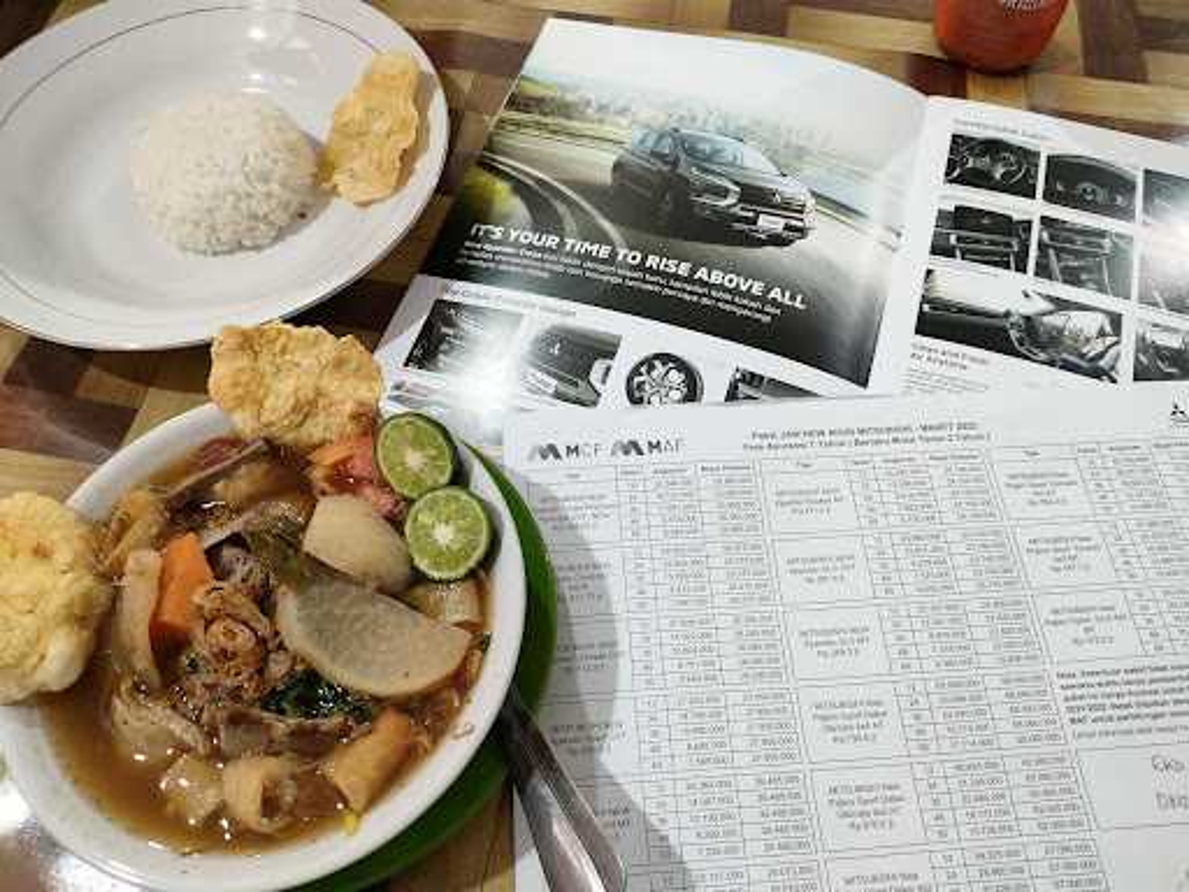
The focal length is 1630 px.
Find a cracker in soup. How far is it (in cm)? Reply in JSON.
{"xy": [293, 384], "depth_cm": 52.0}
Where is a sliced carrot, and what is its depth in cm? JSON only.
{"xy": [179, 591], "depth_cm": 49.4}
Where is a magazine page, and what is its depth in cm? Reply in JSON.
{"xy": [667, 235], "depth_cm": 63.8}
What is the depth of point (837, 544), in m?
0.549
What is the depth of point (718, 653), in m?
0.527
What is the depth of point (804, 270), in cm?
62.5
